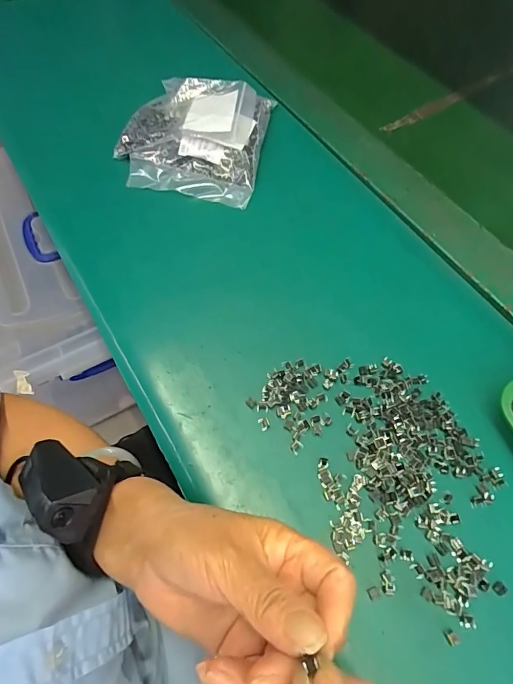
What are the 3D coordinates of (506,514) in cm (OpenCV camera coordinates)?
(16.9, 11.7, 27.5)

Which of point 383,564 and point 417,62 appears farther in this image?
point 417,62

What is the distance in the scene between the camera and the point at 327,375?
1.052 ft

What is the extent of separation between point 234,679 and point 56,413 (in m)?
0.233

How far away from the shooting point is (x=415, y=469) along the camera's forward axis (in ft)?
0.949

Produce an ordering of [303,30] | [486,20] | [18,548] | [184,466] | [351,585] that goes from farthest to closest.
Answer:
1. [486,20]
2. [303,30]
3. [184,466]
4. [18,548]
5. [351,585]

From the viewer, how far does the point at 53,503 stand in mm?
211

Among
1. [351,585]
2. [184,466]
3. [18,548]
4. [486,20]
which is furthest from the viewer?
[486,20]

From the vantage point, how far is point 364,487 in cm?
28.4

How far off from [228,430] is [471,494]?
0.176 metres

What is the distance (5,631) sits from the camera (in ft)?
0.616

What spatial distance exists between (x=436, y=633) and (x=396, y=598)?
2.8cm

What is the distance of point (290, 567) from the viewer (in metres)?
0.211

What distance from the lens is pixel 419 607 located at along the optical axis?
25.4 cm

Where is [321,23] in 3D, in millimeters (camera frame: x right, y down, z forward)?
(143, -699, 895)

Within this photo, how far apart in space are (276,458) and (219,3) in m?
0.764

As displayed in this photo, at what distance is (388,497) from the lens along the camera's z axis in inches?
11.06

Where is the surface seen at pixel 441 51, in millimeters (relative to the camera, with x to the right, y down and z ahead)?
(494, -776, 1088)

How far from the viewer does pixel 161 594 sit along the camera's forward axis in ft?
0.722

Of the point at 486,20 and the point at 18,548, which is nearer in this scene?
the point at 18,548

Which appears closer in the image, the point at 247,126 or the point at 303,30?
the point at 247,126

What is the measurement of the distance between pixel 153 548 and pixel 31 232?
2.724ft

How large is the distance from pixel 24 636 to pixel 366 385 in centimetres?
25.7
